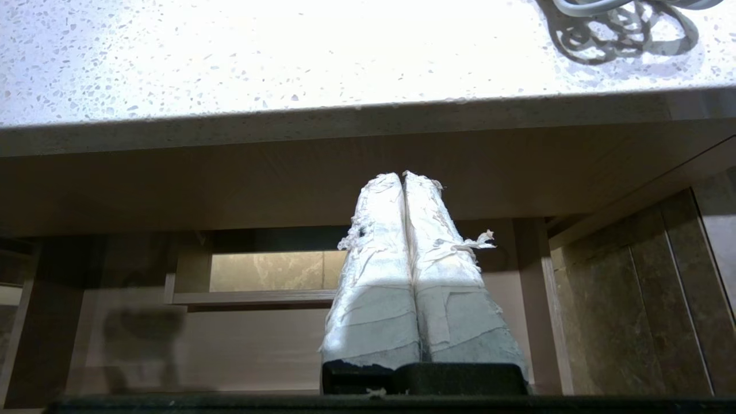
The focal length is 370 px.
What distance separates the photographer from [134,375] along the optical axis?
0.70m

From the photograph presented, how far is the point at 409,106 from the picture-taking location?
8.48 inches

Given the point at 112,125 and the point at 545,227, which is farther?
the point at 545,227

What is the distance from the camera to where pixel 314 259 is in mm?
759

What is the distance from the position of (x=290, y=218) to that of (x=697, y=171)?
461 mm

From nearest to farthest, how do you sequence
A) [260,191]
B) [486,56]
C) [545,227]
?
[486,56], [260,191], [545,227]

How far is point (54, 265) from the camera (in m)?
0.68

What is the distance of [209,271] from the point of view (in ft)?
2.48

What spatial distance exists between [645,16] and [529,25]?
0.07m

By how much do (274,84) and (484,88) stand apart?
0.404 feet

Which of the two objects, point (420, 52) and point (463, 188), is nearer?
point (420, 52)

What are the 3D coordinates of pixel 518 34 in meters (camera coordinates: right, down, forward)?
(0.091, -0.107, 0.223)

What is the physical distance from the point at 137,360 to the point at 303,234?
394mm

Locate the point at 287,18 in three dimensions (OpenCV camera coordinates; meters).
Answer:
(-0.052, -0.122, 0.235)

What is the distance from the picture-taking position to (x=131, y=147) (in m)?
0.25

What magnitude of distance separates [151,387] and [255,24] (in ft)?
2.40

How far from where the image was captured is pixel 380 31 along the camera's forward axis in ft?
0.75

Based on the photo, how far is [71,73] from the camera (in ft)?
0.76

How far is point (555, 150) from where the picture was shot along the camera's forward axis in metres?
0.31

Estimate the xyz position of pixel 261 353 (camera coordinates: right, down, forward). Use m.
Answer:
(-0.203, 0.272, 0.694)

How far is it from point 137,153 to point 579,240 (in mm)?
721

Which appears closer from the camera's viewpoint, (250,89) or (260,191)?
(250,89)

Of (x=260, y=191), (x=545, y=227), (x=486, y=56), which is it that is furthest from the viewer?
(x=545, y=227)
